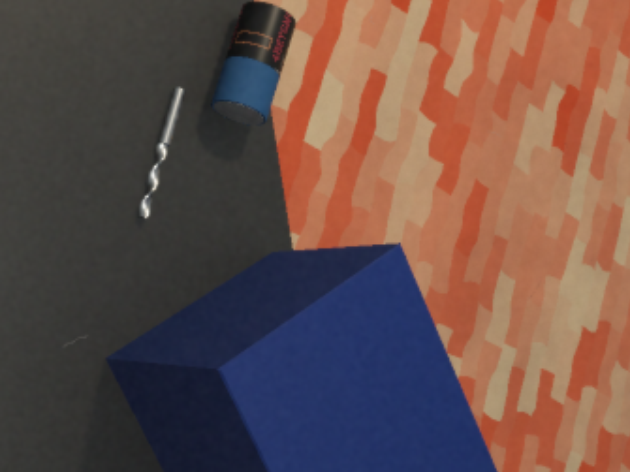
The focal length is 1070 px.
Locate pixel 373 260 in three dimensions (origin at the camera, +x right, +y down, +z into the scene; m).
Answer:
(0.023, 0.010, 0.421)

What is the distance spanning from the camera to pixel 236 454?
0.399 m

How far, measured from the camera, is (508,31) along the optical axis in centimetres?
60.8

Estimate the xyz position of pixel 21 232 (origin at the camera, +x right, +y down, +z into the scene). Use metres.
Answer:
(-0.118, -0.002, 0.434)

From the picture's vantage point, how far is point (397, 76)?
1.830 feet

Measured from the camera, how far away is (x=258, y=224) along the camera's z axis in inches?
19.68

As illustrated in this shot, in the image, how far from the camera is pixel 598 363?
639 mm

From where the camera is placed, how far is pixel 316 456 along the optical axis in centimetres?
39.8

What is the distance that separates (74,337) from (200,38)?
0.146 metres

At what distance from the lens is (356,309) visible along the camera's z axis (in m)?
0.412

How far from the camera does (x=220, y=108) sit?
0.481 meters

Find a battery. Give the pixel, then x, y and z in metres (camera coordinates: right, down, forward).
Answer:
(254,62), at (-0.027, -0.077, 0.474)
